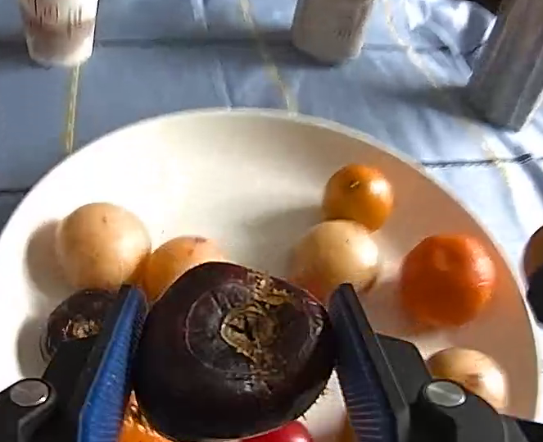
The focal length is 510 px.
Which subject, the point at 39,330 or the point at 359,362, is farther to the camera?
the point at 39,330

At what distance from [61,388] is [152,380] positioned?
23 mm

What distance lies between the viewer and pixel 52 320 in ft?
0.617

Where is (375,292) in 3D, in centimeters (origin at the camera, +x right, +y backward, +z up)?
(5.5, -26.1, -3.8)

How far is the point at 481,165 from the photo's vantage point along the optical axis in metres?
0.369

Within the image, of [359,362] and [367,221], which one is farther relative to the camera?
[367,221]

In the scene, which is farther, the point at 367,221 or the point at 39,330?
the point at 367,221

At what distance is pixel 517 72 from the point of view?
0.382 metres

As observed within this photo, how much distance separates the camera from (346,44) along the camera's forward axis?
40.6cm

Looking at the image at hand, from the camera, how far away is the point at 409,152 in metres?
0.359

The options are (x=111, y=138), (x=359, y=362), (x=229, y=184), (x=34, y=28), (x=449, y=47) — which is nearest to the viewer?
(x=359, y=362)

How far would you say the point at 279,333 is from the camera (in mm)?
109

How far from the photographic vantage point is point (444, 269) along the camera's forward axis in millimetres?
229

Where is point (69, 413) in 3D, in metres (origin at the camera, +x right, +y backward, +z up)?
(-0.033, -0.076, -0.033)

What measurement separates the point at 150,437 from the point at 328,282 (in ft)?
0.368

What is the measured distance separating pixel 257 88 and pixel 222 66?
39mm

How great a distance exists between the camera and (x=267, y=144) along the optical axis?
293mm

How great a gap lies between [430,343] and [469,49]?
383mm

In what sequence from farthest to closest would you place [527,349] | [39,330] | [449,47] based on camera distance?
[449,47], [527,349], [39,330]

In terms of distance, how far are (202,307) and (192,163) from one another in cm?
17.8

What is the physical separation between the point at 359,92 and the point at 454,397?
35.1 cm

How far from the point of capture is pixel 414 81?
0.433m

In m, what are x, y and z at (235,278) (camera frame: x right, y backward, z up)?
(-0.008, -0.115, -0.013)
